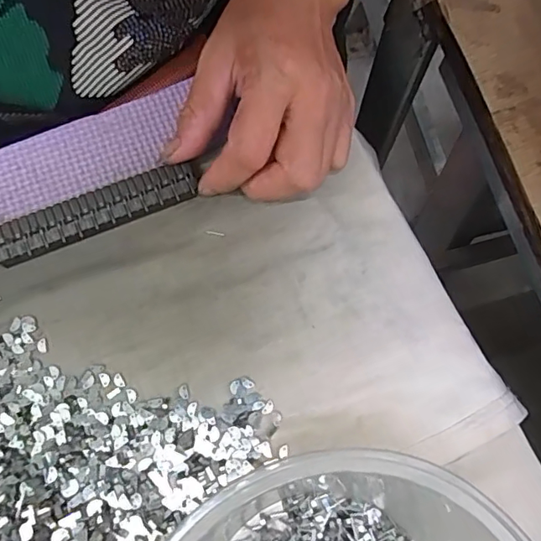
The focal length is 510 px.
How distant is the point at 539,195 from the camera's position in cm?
23.3

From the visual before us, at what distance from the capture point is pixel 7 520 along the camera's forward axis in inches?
8.17

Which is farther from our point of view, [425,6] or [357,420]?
[425,6]

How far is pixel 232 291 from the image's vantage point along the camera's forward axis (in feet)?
0.801

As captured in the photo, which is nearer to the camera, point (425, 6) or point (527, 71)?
point (527, 71)

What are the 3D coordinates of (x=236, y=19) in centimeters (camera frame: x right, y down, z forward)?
(-1.4, -11.5, 23.5)

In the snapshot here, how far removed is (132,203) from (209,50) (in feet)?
0.269

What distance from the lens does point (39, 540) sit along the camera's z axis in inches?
8.15

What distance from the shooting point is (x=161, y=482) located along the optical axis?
21.8 cm

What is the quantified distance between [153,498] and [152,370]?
0.054 m

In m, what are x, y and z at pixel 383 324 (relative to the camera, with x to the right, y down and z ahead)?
(0.056, 0.026, 0.241)

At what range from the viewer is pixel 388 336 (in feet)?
0.785

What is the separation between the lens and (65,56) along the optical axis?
10.30 inches

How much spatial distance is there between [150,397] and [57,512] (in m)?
0.056

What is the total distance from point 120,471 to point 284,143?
6.25 inches

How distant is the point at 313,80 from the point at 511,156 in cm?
10.4

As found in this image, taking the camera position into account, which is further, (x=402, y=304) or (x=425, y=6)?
(x=425, y=6)

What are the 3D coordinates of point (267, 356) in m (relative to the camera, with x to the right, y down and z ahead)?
(0.000, 0.039, 0.235)

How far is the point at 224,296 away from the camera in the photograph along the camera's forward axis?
0.799ft

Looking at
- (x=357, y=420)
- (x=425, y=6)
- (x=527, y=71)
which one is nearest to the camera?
(x=357, y=420)

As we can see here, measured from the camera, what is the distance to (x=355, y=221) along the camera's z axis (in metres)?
0.261

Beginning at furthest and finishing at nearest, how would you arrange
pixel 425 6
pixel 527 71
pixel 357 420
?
pixel 425 6
pixel 527 71
pixel 357 420

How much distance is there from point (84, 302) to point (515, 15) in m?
0.268
